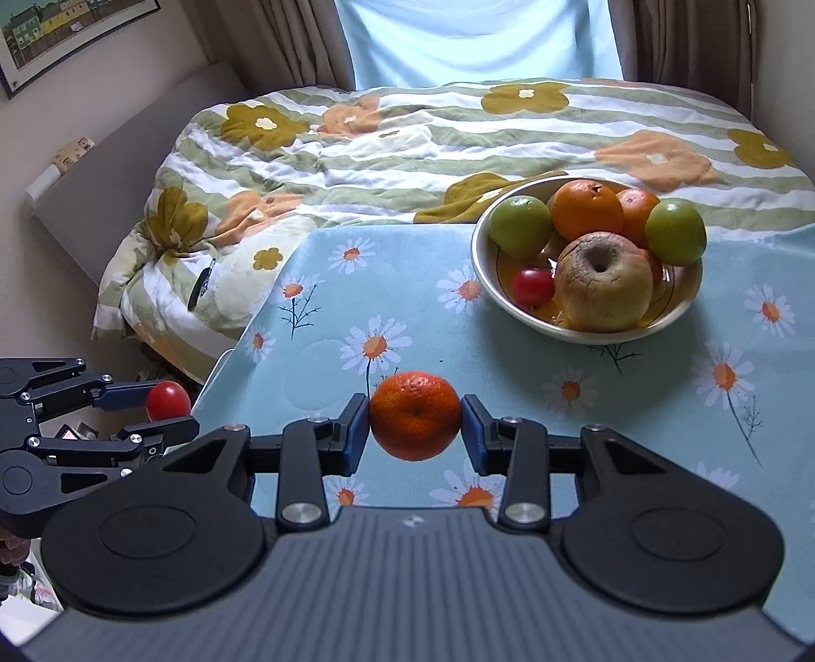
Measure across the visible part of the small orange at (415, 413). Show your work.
Real size ≈ 3.4 cm
Opposite edges: (412, 370), (419, 461)
Size in pixels = sqrt((419 - 412)^2 + (461 - 370)^2) = 91 px
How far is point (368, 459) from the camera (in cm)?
25.0
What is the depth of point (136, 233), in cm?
94.0
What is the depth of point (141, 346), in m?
1.067
